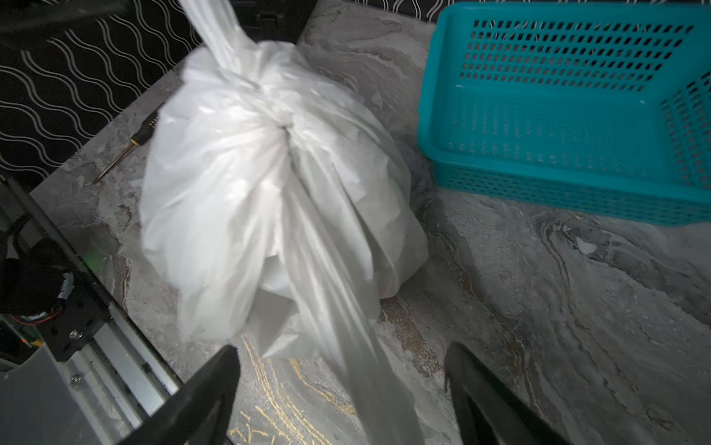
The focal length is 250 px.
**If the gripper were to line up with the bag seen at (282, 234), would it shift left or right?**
Left

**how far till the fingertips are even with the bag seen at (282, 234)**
2.4cm

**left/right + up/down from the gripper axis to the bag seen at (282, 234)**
2.6cm to the left, then 3.8cm up

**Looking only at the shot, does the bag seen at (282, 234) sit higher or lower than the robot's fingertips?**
Higher

